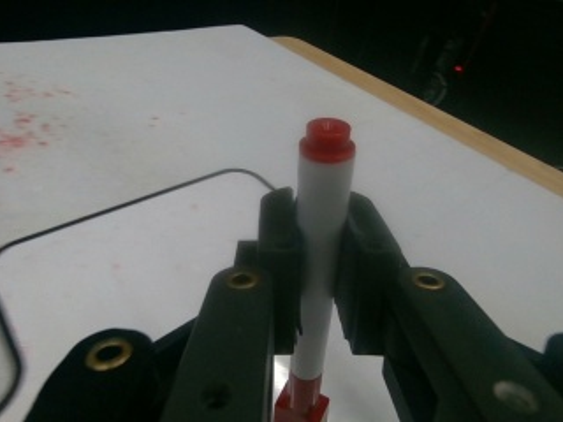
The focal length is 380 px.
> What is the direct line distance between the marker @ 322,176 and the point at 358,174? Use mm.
216 millimetres
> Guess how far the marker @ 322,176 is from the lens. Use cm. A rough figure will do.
8 centimetres
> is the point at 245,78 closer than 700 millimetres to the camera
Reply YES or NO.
YES
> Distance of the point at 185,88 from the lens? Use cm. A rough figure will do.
35 centimetres
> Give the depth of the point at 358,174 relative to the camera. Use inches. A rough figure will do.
11 inches
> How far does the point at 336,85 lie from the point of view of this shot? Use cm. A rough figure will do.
42 centimetres
